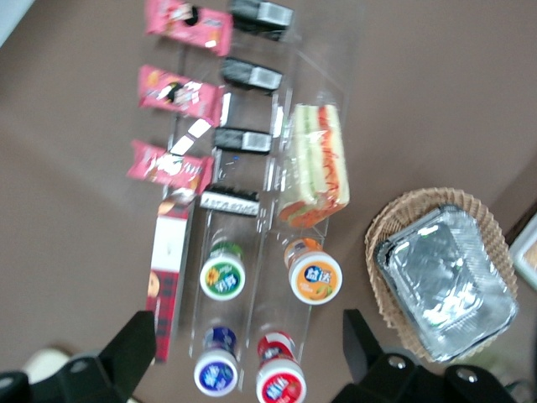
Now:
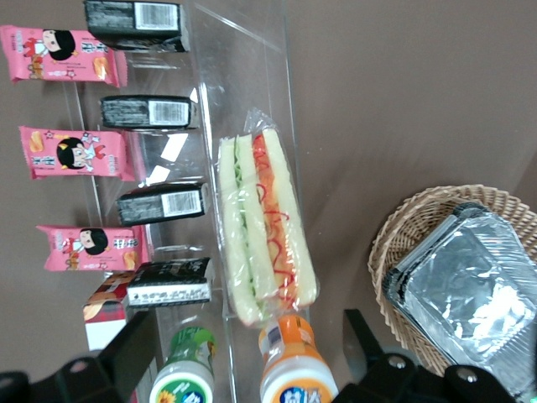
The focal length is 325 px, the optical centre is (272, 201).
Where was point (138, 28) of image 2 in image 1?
[258, 18]
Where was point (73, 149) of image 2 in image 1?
[175, 92]
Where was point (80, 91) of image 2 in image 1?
[185, 53]
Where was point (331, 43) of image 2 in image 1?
[375, 64]
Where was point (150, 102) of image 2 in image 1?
[257, 68]
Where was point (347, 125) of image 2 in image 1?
[373, 127]
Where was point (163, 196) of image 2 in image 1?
[246, 134]
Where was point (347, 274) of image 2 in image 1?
[347, 243]
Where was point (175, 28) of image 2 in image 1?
[283, 23]
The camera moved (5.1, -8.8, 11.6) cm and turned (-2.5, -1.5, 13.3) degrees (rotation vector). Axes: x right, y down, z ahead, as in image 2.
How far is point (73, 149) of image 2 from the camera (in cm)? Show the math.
In image 1: (175, 92)
Lens distortion: small
Corrected for the turn = (175, 92) rotated by (2.5, 1.5, -13.3) degrees = (159, 102)
Parallax in x = 159 - 73 = 86 px
Pixels from centre = 159 - 272 = -113 px
Depth = (focal length * move right - pixels from centre * move ahead) / parallax = (325 * 5.1 - (-113) * 11.6) / 86 = (1657.5 - (-1310.8)) / 86 = 2968.3 / 86 = 34.5 cm
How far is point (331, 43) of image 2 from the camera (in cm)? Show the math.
In image 1: (375, 64)
Lens distortion: small
Corrected for the turn = (375, 64) rotated by (2.5, 1.5, -13.3) degrees = (350, 24)
Parallax in x = 350 - 331 = 19 px
Pixels from centre = 350 - 272 = 78 px
Depth = (focal length * move right - pixels from centre * move ahead) / parallax = (325 * 5.1 - 78 * 11.6) / 19 = (1657.5 - 904.8) / 19 = 752.7 / 19 = 39.6 cm
